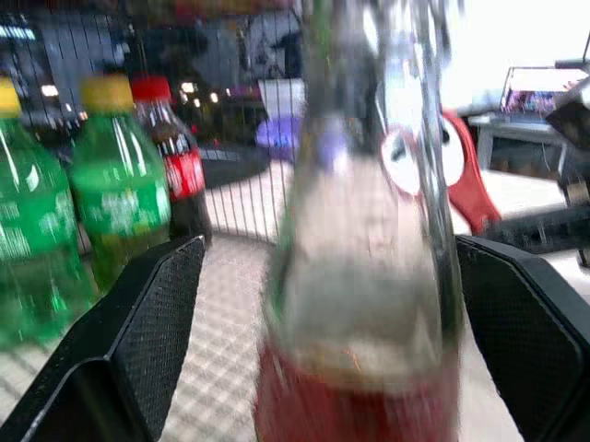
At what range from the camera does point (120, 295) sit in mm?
67

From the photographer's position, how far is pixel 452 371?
77 mm

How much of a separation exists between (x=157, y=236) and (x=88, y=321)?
0.209 meters

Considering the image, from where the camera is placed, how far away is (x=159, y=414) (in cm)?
7.0

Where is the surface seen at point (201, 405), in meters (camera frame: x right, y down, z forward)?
(-0.049, 0.098, 0.189)

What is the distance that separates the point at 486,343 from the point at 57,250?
0.234 metres

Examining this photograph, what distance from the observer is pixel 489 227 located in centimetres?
21.3

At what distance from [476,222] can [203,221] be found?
0.734 ft

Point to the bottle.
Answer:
(359,277)

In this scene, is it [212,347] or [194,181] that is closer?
[212,347]

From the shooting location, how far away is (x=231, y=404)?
0.190 m

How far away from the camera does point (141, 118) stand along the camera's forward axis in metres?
0.286

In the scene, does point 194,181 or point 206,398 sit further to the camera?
point 194,181

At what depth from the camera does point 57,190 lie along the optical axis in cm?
21.7

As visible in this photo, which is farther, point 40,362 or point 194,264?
point 40,362

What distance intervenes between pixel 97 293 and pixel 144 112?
0.466 ft

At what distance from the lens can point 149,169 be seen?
24.4cm

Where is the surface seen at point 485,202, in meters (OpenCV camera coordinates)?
(0.115, -0.010, 0.220)
